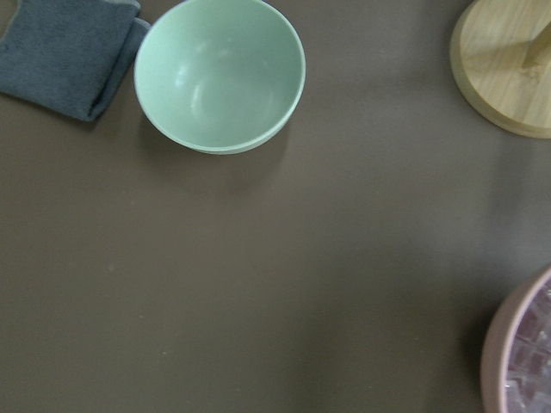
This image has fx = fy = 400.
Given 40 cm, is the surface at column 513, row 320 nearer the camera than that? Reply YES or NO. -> YES
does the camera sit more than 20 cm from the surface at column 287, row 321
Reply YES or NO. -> YES
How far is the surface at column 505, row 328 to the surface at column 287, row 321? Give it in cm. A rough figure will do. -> 16 cm
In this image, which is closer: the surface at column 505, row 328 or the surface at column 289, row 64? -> The surface at column 505, row 328
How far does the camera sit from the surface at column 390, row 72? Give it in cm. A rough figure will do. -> 36 cm
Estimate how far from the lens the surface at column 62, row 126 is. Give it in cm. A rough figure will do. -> 37 cm
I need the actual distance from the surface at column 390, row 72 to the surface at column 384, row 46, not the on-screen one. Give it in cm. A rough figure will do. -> 3 cm
